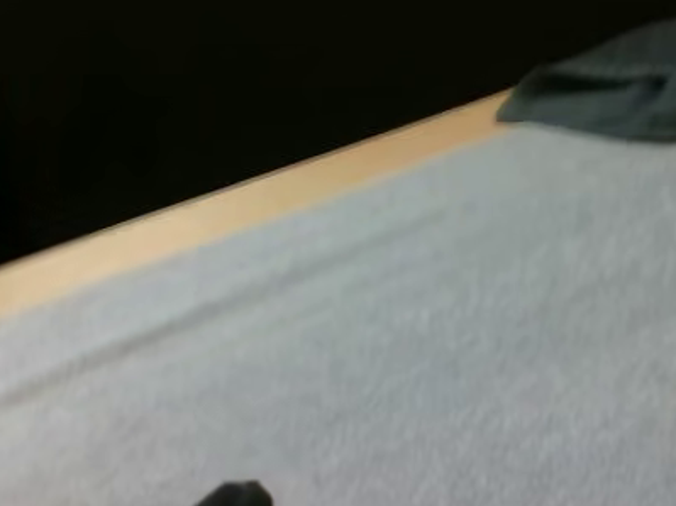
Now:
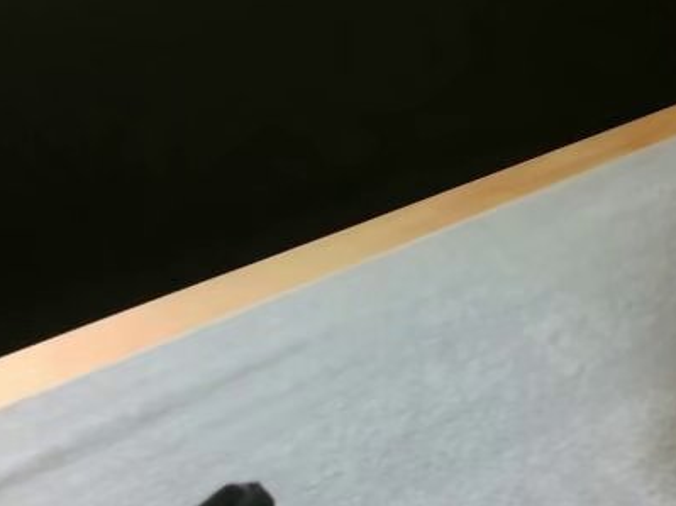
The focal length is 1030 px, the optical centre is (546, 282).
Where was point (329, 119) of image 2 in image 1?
out of view
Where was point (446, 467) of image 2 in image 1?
[579, 341]
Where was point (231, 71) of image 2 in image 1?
out of view
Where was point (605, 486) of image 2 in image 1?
out of view
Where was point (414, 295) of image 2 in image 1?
[551, 167]
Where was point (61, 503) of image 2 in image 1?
[210, 355]
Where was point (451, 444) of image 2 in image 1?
[585, 318]
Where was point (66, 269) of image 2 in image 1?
[216, 134]
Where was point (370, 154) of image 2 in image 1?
[510, 24]
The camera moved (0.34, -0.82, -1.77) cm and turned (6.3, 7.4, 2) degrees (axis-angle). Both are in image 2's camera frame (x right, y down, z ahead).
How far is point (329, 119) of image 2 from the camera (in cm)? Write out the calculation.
Match in image 1: out of view, so can't triangulate
Depth ≈ 92.7 cm
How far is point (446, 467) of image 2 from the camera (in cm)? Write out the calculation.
Match in image 1: (579, 341)
Lens distortion: small
With the camera's turn undone = (579, 341) rotated by (-6.3, -7.4, -2) degrees = (449, 458)
Disparity in y = 458 − 467 = -9 px, too small to triangulate
Depth ≈ 54.0 cm
